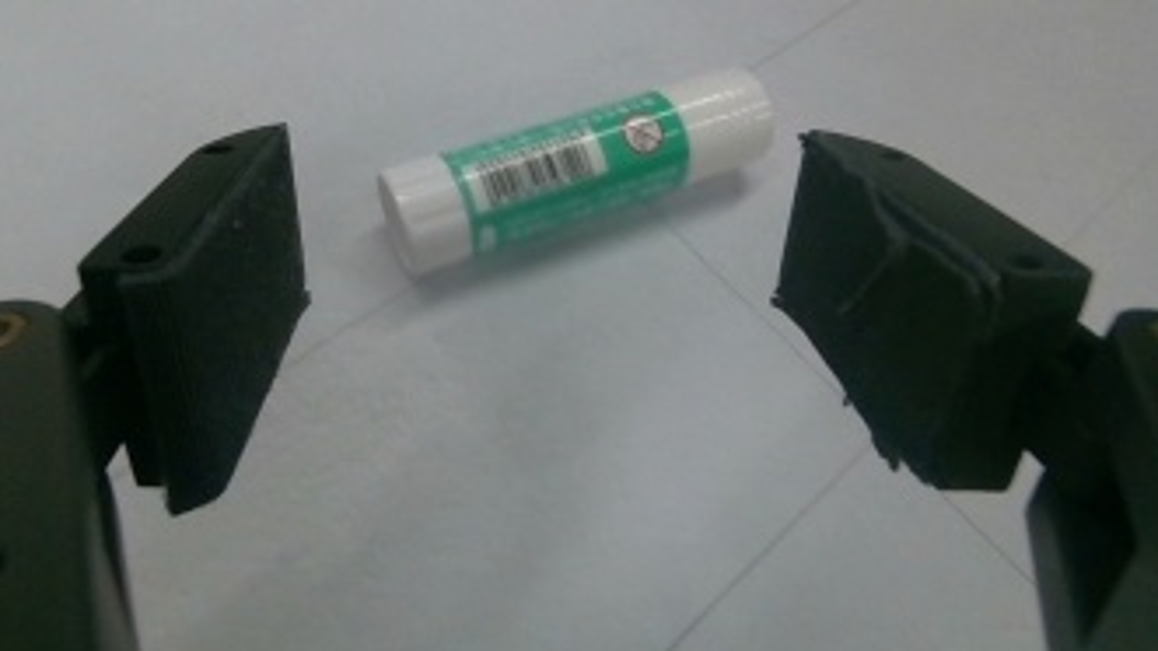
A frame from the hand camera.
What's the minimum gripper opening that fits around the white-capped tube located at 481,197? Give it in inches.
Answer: 0.9 in wide.
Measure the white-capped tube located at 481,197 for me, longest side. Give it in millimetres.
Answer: It's about 98 mm long.
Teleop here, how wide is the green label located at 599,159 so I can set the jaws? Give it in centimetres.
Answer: Approximately 2.3 cm.
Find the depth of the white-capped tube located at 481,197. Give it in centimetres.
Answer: 16.7 cm or so.
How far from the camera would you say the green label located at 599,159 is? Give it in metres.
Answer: About 0.174 m.
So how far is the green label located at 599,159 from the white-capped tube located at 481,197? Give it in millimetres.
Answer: Just about 30 mm.
